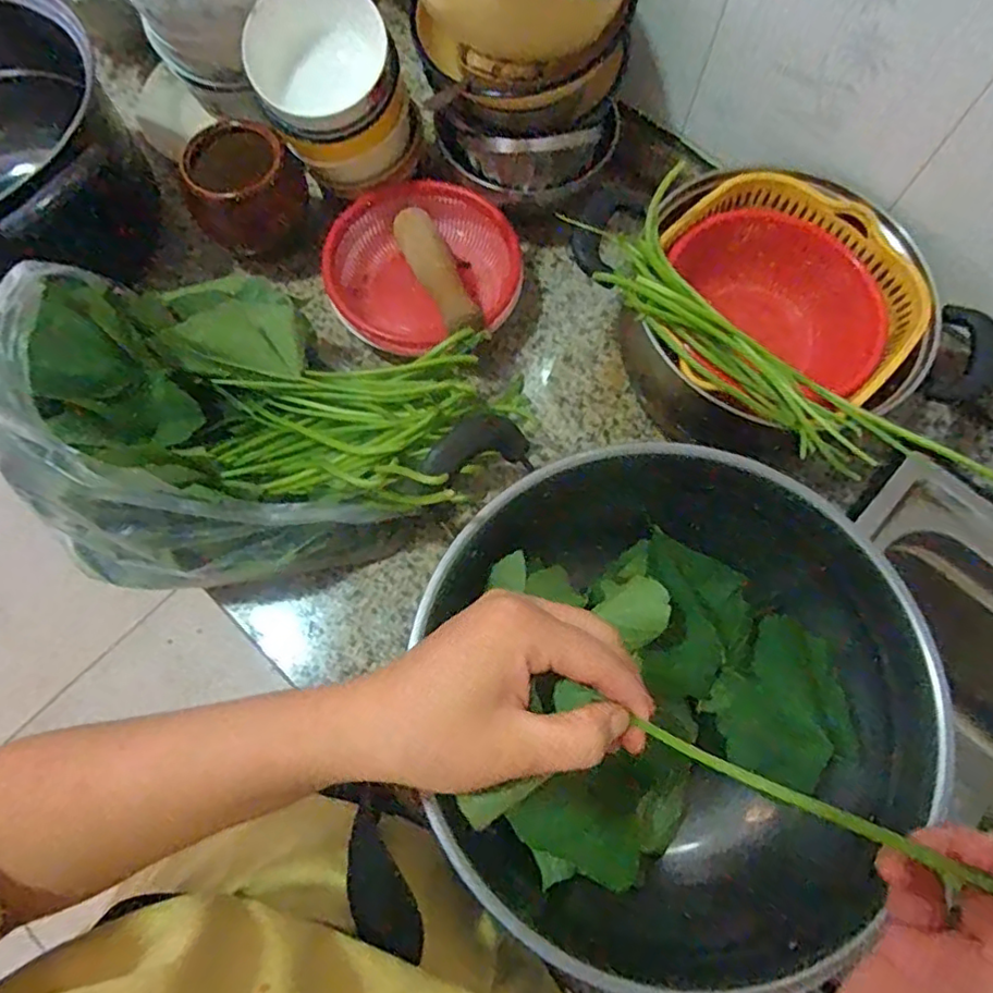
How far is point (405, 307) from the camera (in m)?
0.560
